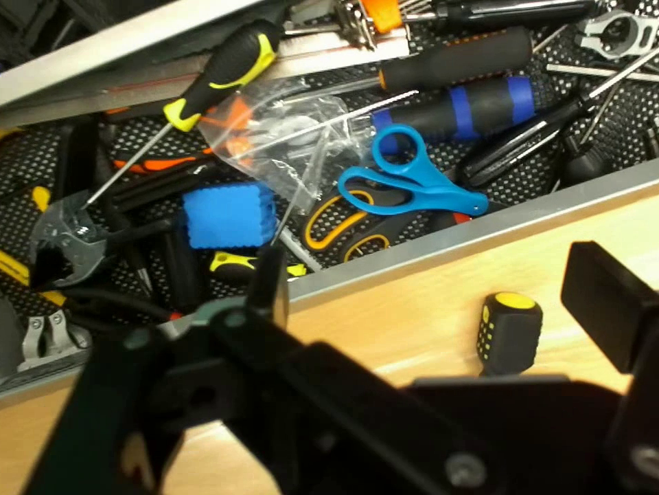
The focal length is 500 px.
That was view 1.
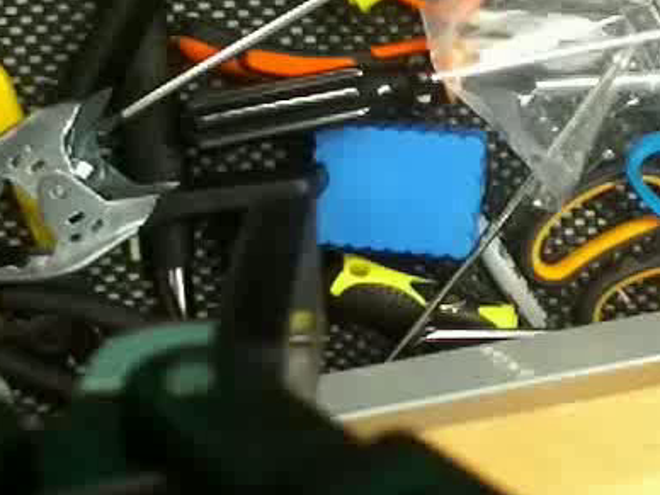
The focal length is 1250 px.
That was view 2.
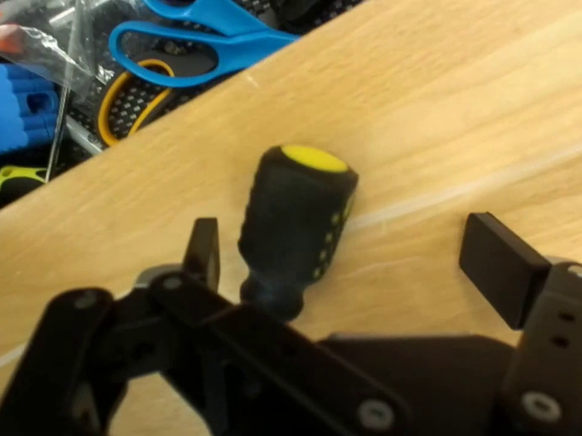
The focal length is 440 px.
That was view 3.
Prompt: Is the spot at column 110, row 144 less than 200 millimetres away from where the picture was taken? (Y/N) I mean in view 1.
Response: N

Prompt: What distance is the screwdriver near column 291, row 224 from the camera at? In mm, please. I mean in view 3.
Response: Approximately 123 millimetres.

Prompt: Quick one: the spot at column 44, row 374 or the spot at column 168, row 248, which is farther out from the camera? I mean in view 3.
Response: That's the spot at column 168, row 248.

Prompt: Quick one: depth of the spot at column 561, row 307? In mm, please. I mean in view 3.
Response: Around 90 millimetres.

